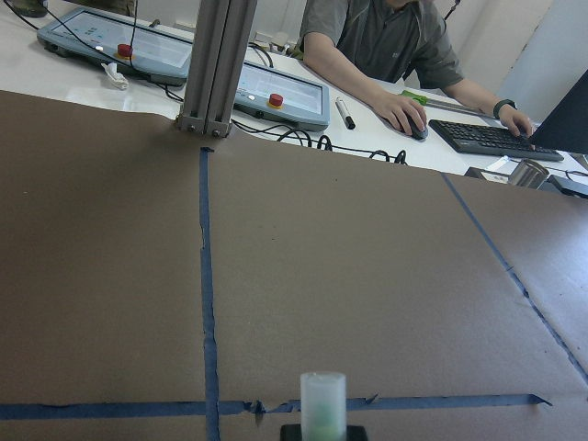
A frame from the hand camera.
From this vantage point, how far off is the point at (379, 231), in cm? 54 centimeters.
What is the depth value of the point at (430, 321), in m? 0.45 meters.
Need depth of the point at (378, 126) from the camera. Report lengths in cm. 106 centimeters.
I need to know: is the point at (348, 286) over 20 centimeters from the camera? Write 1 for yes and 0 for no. 1
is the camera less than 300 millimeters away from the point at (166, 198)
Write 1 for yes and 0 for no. 0
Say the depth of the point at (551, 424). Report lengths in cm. 39 centimeters.
